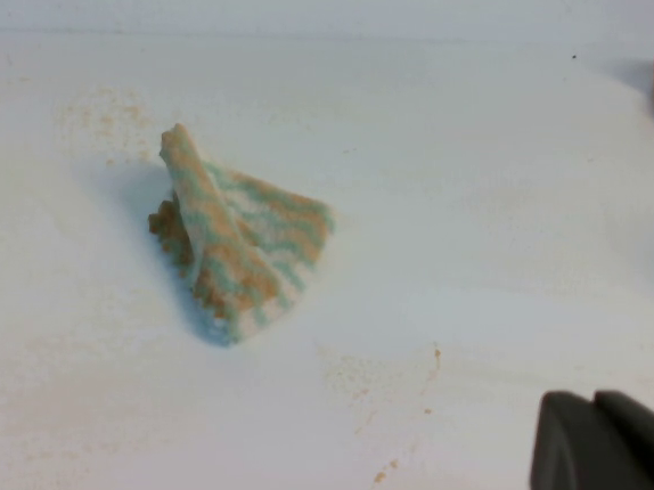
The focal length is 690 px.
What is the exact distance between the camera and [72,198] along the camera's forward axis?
0.35 meters

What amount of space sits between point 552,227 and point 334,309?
12.9 cm

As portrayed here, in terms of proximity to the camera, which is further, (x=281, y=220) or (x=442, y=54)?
(x=442, y=54)

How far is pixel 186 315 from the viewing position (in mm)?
299

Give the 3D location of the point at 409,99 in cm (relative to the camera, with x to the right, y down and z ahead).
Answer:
(5.2, -9.2, 44.0)

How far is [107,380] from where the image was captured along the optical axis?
0.895ft

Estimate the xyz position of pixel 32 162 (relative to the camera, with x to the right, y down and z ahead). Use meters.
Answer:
(-0.160, -0.045, 0.372)

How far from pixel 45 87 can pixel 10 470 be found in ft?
0.86

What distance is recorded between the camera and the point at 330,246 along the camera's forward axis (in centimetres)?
33.7

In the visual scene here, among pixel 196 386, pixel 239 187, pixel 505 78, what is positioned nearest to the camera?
pixel 196 386

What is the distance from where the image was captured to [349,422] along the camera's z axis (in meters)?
0.27

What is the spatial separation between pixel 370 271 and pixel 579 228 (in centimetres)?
11.6

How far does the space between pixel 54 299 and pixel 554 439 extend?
252mm

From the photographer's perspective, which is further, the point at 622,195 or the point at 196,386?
the point at 622,195

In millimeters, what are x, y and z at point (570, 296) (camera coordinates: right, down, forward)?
(113, 24, 325)

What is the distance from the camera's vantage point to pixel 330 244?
1.108ft

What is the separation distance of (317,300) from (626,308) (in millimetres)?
142

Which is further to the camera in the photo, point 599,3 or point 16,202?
point 599,3

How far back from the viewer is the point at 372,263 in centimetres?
33.0

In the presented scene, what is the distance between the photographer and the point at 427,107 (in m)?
0.43

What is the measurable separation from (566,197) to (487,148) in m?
0.06

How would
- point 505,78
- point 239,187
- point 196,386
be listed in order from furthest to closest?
point 505,78 → point 239,187 → point 196,386

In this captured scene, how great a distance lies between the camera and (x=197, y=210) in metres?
0.32
